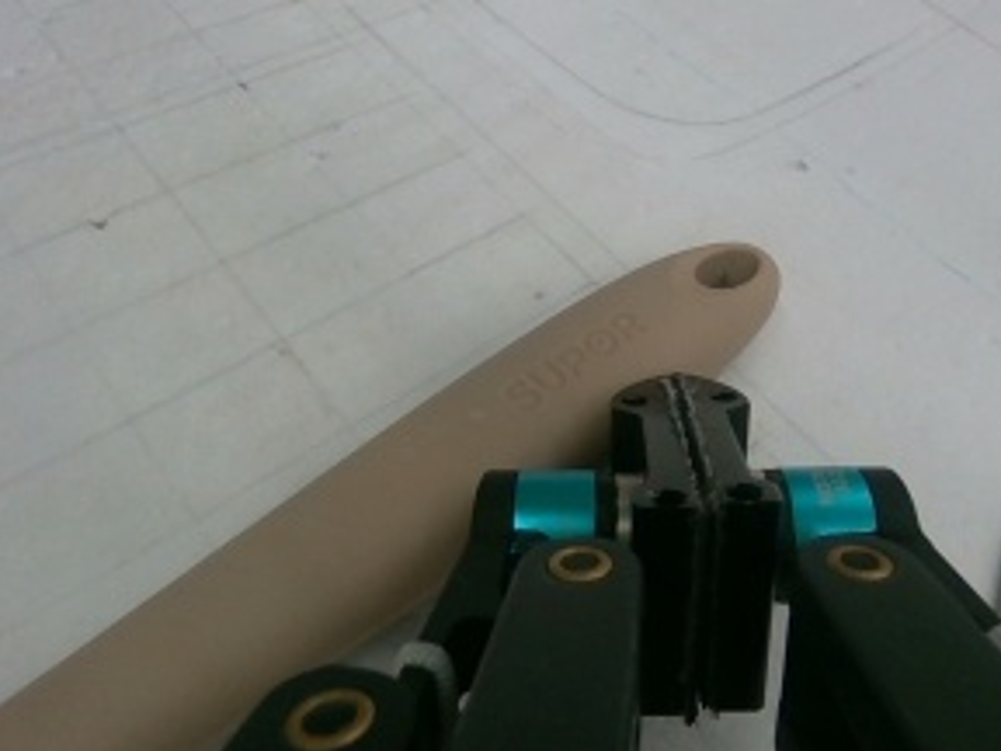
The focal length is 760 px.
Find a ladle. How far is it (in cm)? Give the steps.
Position in the image: (432, 467)
Edge pixels: (286, 504), (376, 631)
Size in the image = √((376 - 286)² + (631 - 504)²) = 156 px
True size ≈ 1.7 cm
Depth = focal length × true size / size in the image = 760 × 1.7 / 156 = 8.3 cm
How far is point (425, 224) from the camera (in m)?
0.132
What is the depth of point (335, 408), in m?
0.111
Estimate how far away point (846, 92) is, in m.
0.166
